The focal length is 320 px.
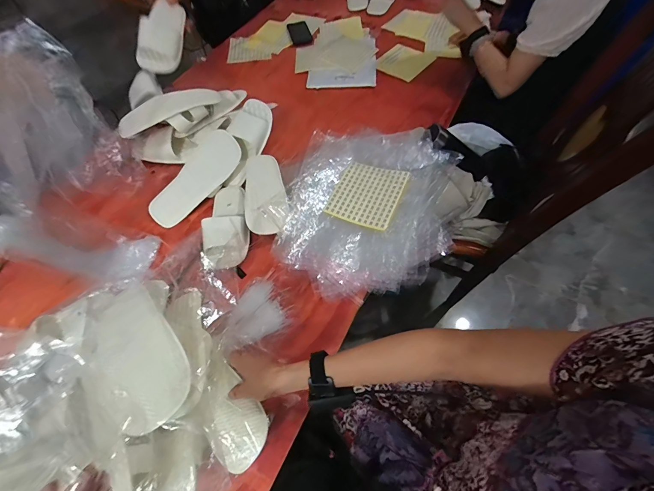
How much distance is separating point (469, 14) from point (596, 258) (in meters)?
1.013

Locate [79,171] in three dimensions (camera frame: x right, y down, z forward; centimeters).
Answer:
(-62.2, -18.5, 80.1)

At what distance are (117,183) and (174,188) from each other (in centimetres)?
19.1

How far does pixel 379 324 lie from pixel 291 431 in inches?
24.21

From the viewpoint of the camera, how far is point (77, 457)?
50.6 centimetres

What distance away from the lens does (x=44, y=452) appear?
19.37 inches

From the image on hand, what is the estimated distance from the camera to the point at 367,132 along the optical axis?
0.876 metres

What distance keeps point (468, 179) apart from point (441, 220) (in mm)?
207

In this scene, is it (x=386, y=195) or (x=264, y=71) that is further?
(x=264, y=71)

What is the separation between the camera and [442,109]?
3.107 feet

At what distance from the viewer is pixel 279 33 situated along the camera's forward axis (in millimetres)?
1302

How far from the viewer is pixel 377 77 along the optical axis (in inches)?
43.21

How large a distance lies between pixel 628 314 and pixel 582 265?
22.0 centimetres

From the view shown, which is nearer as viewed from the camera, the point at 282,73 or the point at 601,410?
the point at 601,410

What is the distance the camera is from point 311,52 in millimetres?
1209

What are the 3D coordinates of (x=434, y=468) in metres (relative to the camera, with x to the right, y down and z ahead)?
(0.111, 0.230, 0.329)

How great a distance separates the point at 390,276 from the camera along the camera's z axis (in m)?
0.658

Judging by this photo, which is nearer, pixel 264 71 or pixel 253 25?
pixel 264 71

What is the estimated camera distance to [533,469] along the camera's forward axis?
0.211 m

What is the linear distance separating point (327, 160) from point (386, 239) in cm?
27.8

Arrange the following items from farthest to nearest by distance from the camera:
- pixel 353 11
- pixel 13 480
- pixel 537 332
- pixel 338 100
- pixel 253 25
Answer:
pixel 353 11, pixel 253 25, pixel 338 100, pixel 13 480, pixel 537 332

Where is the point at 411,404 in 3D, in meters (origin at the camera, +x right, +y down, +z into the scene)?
(0.140, 0.263, 0.529)

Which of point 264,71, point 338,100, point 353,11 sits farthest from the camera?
point 353,11
